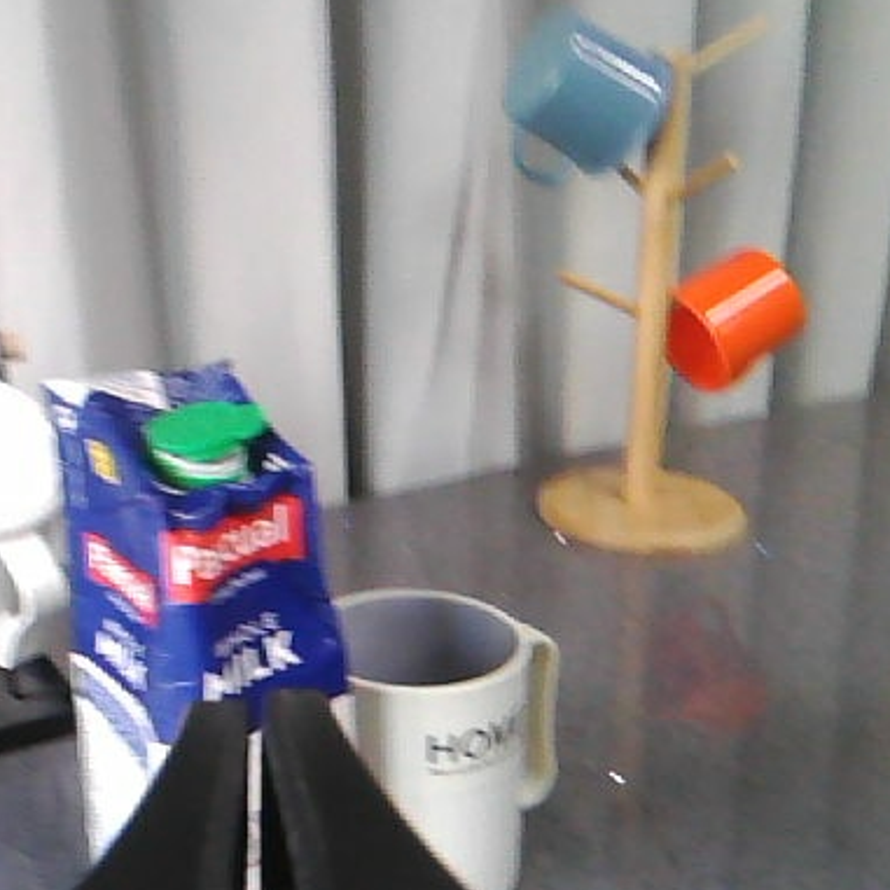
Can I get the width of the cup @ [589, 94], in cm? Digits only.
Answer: 9.7
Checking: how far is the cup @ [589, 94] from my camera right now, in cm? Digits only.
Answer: 67.6
